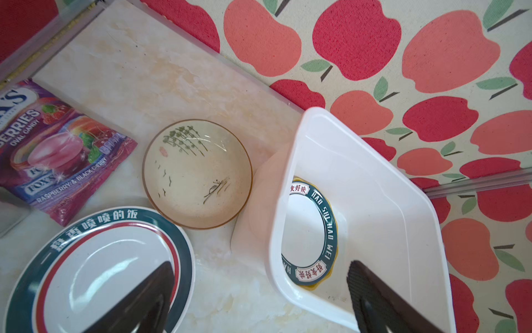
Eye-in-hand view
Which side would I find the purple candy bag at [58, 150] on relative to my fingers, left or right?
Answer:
Left
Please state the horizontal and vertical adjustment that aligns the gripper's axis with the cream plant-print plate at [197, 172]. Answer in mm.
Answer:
114 mm left and 74 mm down
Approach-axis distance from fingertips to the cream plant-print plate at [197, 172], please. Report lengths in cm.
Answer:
22.4 cm
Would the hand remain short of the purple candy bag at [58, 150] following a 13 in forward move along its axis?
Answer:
No
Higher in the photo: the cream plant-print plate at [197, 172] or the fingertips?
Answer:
The cream plant-print plate at [197, 172]
